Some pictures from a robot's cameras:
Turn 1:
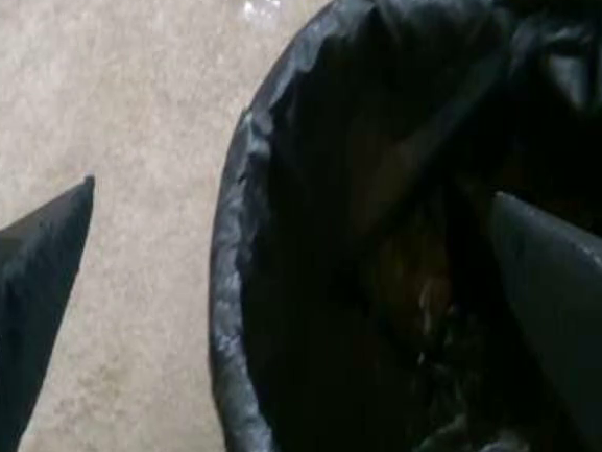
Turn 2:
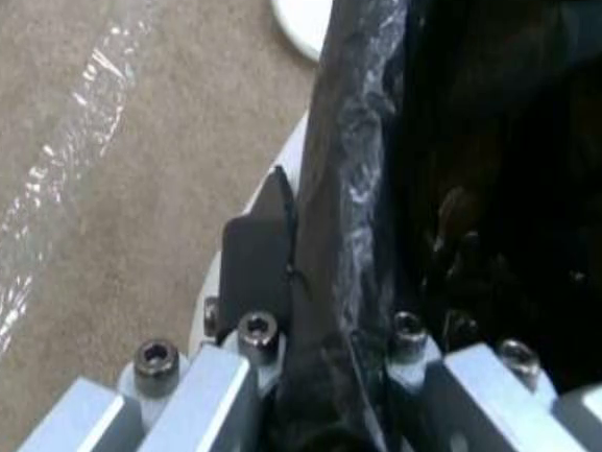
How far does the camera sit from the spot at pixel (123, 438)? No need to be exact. around 81 mm
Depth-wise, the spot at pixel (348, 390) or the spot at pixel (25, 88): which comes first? the spot at pixel (348, 390)
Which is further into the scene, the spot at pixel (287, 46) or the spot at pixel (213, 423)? the spot at pixel (287, 46)
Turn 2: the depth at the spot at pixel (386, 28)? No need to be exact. around 114 mm
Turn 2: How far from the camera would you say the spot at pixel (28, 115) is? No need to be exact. around 439 mm
